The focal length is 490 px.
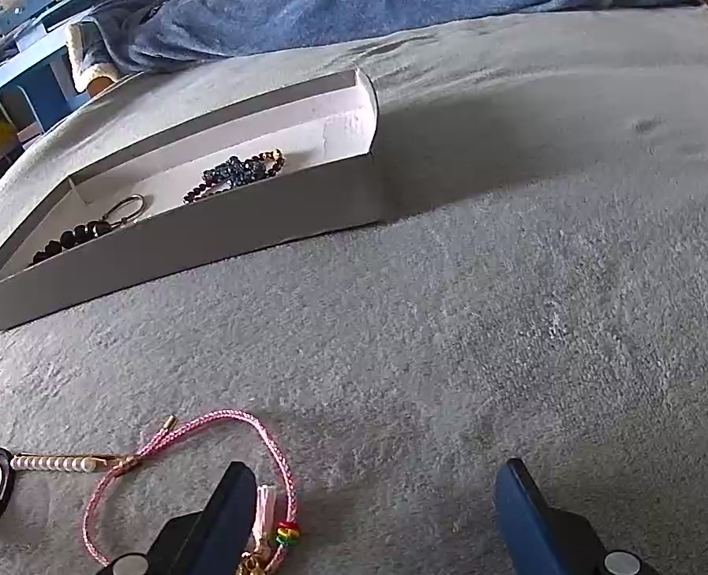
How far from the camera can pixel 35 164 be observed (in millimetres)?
632

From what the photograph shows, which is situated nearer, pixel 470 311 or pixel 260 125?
pixel 470 311

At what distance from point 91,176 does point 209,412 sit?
0.346 m

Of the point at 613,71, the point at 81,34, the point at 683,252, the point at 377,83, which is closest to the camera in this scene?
the point at 683,252

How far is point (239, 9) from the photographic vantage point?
0.899 metres

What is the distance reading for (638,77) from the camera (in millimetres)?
361

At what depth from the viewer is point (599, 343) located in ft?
0.490

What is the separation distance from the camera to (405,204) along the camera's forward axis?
25.1 centimetres

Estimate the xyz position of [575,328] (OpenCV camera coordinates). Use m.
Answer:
(0.077, 0.013, 0.157)

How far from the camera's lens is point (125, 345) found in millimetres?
219

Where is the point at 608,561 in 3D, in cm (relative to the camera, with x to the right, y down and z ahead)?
(4.4, 4.6, 6.6)

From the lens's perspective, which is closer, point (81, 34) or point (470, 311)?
point (470, 311)

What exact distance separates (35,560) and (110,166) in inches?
14.34

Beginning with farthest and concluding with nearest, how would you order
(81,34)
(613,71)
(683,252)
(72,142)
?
(81,34), (72,142), (613,71), (683,252)

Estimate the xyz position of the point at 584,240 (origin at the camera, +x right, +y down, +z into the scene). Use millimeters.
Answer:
(99, -23, 194)

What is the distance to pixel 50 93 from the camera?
5.383 ft

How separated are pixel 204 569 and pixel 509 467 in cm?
7.0

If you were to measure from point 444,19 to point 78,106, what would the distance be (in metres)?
1.628

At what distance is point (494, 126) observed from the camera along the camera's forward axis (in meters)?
0.313

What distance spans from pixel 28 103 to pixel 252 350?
2249mm

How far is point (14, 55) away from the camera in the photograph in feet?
4.130

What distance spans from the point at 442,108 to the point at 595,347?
0.269 meters

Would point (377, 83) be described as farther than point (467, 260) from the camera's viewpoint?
Yes
